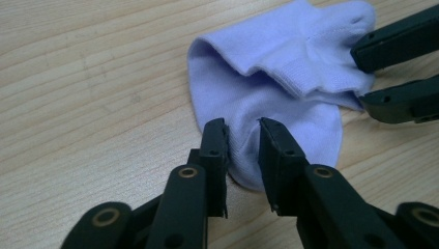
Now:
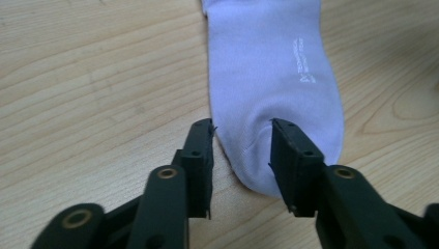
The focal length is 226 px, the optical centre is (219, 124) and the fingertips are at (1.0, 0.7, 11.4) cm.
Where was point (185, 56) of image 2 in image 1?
[186, 42]
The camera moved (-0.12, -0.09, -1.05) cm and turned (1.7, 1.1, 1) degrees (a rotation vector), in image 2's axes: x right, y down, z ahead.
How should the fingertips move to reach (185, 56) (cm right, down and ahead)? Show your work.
In image 1: (186, 42)
Lens distortion: small
With the camera's turn undone = (186, 42) rotated by (-1.7, -1.1, -1) degrees = (181, 50)
Disparity in y = 50 − 56 = -6 px, too small to triangulate
Estimated depth ≈ 15.0 cm
Right of the camera = (x − centre x) × depth / focal length = (185 − 219) × 15.0 / 226 = -2.3 cm
Down from the camera = (y − centre y) × depth / focal length = (56 − 124) × 15.0 / 226 = -4.5 cm
From the fingertips = (right, down, depth) − fingertips = (-2.3, -4.5, 15.0) − (1.0, 0.7, 11.4) = (-3.3, -5.2, 3.6) cm
Between the fingers? no
